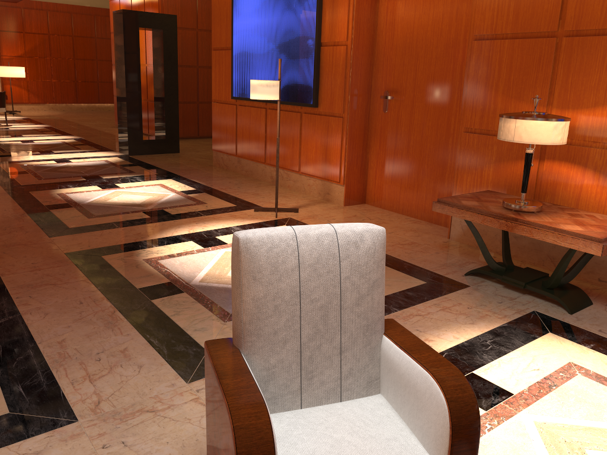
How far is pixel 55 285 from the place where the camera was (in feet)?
12.0

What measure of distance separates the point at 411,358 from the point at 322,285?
0.38 meters

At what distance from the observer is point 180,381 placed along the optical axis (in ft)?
8.44

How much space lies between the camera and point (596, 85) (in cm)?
384

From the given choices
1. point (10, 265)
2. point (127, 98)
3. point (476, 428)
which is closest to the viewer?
point (476, 428)

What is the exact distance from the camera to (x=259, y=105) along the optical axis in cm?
741

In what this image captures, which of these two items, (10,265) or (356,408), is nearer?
(356,408)

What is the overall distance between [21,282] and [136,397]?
1769mm

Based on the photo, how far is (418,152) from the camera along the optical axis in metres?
5.70

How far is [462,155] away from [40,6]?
59.8 feet

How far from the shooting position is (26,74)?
60.3 ft

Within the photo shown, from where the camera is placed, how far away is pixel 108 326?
310 centimetres

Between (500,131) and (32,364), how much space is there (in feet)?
10.5

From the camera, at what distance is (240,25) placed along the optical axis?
7440 mm

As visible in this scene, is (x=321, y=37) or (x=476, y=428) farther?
(x=321, y=37)

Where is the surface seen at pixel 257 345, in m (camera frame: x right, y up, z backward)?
(-0.15, -0.46, -1.73)

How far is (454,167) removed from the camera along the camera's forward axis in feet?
17.6

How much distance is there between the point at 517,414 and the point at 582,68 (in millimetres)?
2707

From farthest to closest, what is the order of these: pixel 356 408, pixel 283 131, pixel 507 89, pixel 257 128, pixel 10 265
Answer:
pixel 257 128
pixel 283 131
pixel 507 89
pixel 10 265
pixel 356 408

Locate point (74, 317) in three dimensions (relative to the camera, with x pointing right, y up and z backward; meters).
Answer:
(-1.39, -0.67, -3.20)

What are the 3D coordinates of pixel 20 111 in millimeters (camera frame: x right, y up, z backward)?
(-9639, 3251, -17888)

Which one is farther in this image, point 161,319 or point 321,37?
point 321,37

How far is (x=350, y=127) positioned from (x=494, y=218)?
8.96ft
